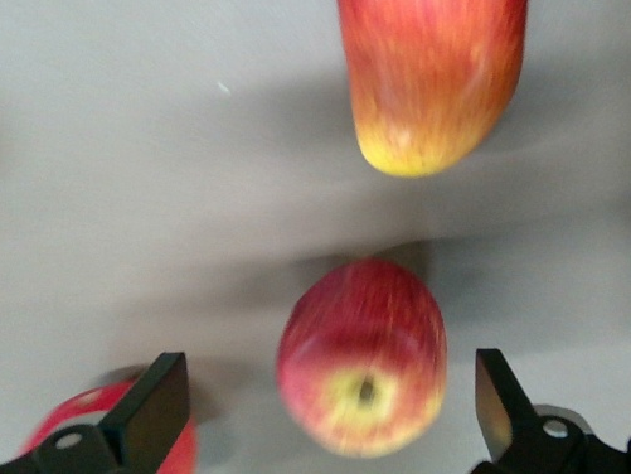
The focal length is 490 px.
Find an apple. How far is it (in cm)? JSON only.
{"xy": [363, 357], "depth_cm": 17.3}
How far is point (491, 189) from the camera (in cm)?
21.6
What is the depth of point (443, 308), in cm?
23.8
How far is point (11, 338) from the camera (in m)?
0.260
